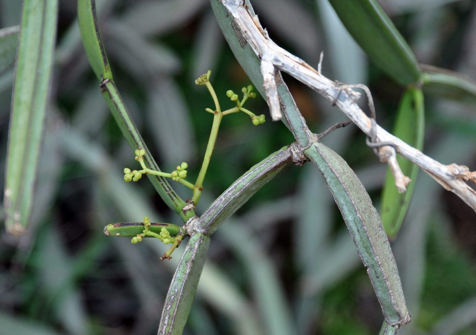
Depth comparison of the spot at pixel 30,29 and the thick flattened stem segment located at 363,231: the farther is the spot at pixel 30,29.
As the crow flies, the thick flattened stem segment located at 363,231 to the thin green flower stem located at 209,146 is 7.2 cm.
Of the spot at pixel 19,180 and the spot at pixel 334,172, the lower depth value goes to the spot at pixel 334,172.
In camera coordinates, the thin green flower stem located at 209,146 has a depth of 20.0 cm.
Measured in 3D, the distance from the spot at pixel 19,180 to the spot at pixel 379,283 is 16.3 cm.
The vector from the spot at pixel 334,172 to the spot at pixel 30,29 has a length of 15.9 cm.
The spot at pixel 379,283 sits 18.6 cm from the camera.
